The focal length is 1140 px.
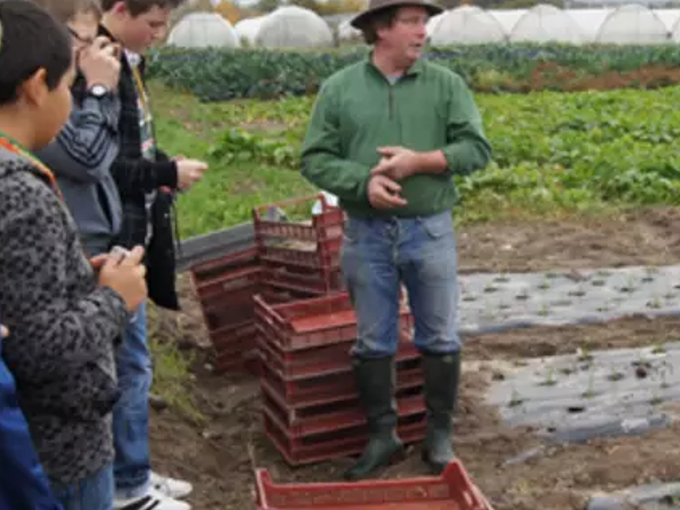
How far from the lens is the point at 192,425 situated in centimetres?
555

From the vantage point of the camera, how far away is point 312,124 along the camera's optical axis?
4.85 meters

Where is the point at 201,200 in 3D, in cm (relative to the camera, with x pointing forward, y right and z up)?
(1146, -137, 54)

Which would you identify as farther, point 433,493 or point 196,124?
point 196,124

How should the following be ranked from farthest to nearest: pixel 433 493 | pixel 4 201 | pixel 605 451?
pixel 605 451 > pixel 433 493 > pixel 4 201

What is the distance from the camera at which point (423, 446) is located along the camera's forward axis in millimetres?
5035

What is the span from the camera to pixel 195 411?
18.7 feet

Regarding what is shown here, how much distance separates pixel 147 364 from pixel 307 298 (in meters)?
1.78

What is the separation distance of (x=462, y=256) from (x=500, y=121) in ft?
30.2

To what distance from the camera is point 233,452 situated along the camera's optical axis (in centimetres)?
535

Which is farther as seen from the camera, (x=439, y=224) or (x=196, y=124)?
(x=196, y=124)

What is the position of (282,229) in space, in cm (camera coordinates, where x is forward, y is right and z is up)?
(583, -29, 13)

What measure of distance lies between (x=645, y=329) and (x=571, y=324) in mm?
438

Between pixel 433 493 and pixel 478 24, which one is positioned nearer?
pixel 433 493

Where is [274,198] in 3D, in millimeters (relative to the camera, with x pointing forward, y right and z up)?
(11658, -665, 573)

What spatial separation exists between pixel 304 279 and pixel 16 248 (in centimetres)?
387

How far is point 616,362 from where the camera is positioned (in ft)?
19.2

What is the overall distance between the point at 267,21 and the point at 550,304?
2050 inches

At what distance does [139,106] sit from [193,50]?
36342 mm

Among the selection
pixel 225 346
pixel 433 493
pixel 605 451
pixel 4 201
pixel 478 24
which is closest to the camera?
pixel 4 201

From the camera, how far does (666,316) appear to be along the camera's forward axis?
6.70 metres

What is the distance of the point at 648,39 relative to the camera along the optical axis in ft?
154

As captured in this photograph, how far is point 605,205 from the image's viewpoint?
35.1 feet
